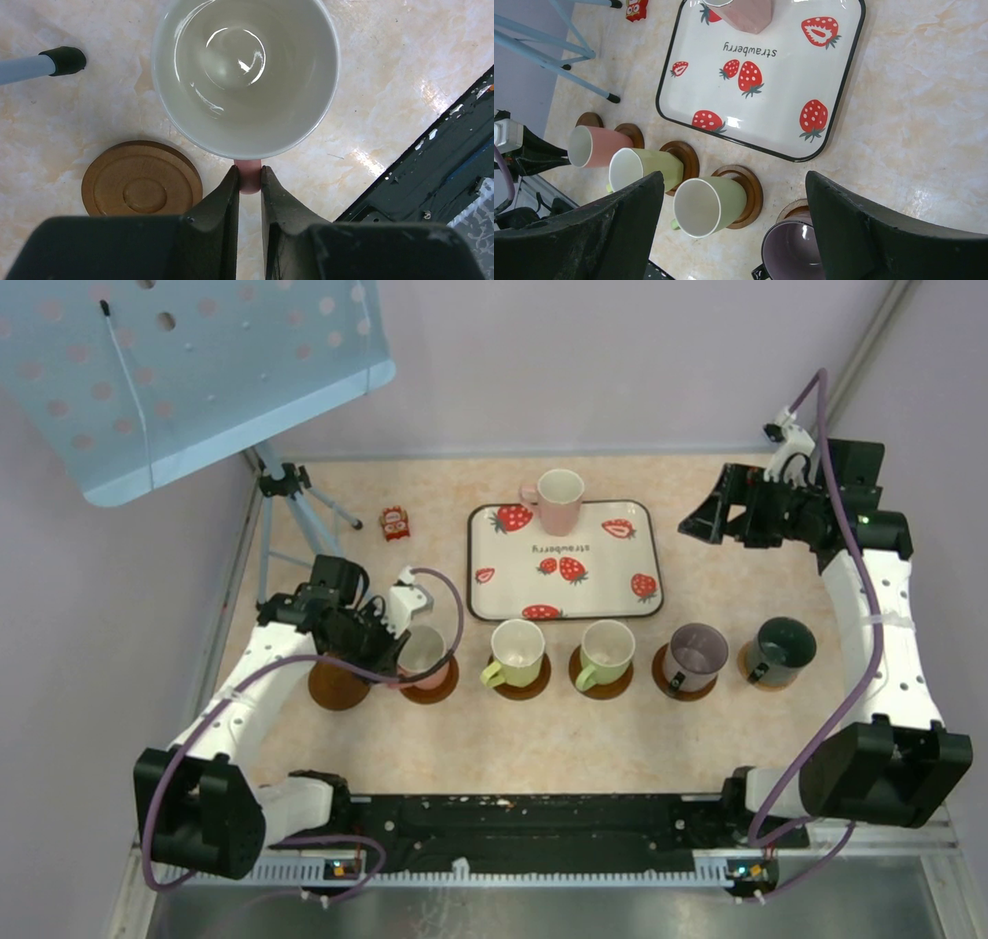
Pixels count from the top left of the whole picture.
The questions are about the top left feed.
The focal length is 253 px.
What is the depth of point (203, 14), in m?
0.11
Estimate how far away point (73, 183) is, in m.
0.23
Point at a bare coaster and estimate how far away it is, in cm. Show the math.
Position in the image: (141, 185)
Edge pixels: (83, 179), (199, 176)
Apparent size = √((199 − 83)² + (179 − 176)²) = 116 px
Actual size ≈ 10.3 cm
Distance from the camera = focal length × actual size / apparent size = 253 × 10.3 / 116 = 22.5 cm
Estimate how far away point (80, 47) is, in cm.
19.4
